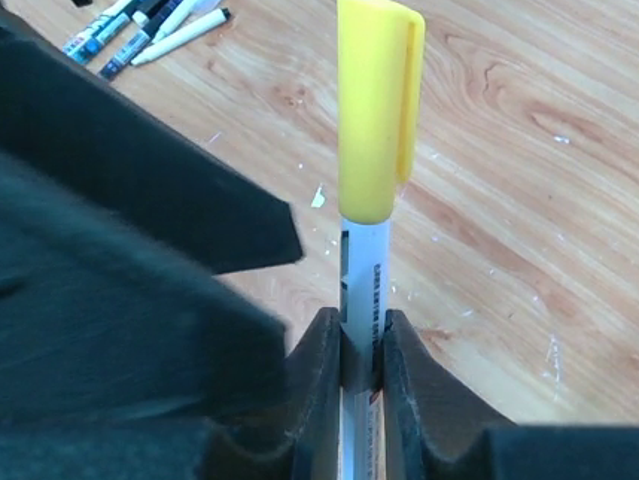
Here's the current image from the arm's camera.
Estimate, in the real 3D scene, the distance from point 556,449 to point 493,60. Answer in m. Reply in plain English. It comes to 0.393 meters.
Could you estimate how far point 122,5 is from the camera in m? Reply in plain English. It's roughly 0.474 meters from the lens.
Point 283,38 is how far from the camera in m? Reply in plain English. Roughly 0.433 meters.
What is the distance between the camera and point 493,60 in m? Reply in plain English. 0.386 meters from the camera.
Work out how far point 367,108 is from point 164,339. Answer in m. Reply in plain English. Best guess: 0.052 meters.
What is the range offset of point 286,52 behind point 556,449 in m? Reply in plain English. About 0.395 meters further away.
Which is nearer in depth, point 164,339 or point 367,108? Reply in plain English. Point 164,339 is in front.
